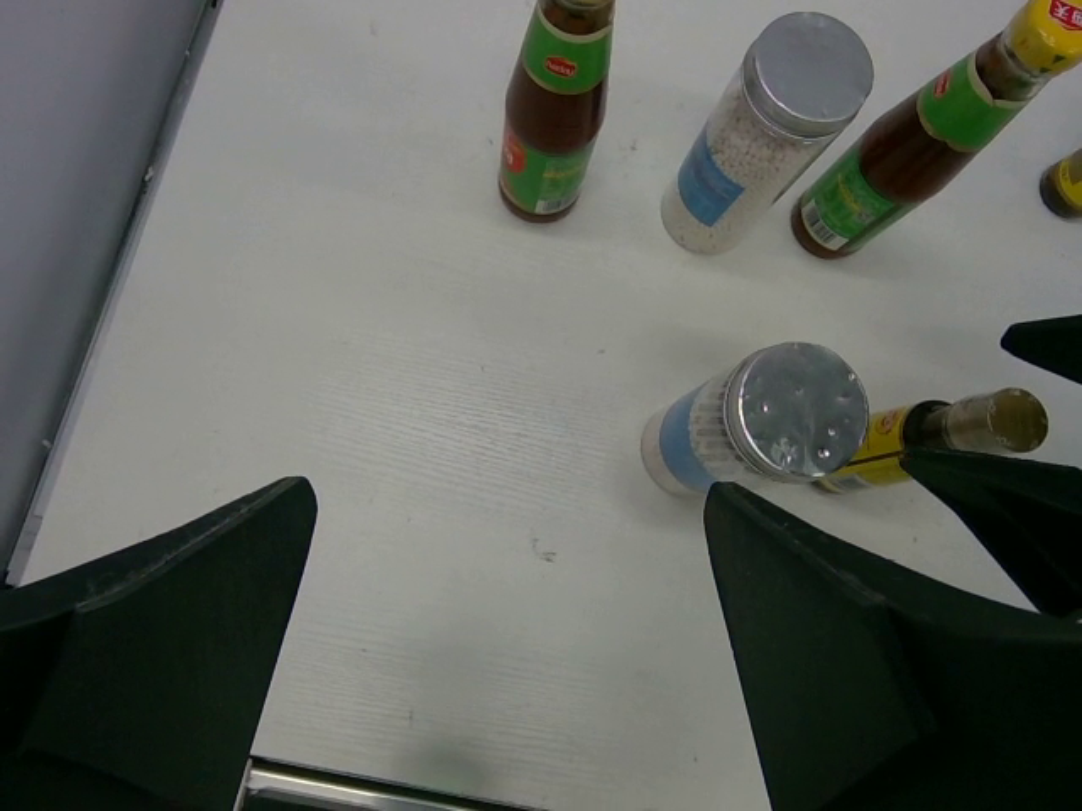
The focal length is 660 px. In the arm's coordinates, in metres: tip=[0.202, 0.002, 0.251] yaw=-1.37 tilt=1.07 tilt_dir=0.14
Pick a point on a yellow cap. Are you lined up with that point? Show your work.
Yellow cap: pixel (1042, 49)
Where the gripper would land if it went straight down: (481, 521)
Error right in the picture: about 0.216 m
Error up in the picture: about 0.184 m
Picture right, in the arm's axes = (cos(yaw), sin(yaw)) = (cos(-1.37), sin(-1.37)) = (0.199, -0.980)
Picture up, in the arm's axes = (-sin(yaw), cos(yaw)) = (0.980, 0.199)
Move = error right * picture right + error up * picture up = 0.216 * (0.199, -0.980) + 0.184 * (0.980, 0.199) = (0.223, -0.175) m
Goal = tip + move = (0.202, 0.002) + (0.223, -0.175) = (0.425, -0.173) m
Distance to move = sqrt(0.223^2 + (-0.175)^2) = 0.283 m
Lined up (within 0.02 m)? 0.283 >= 0.02, so no
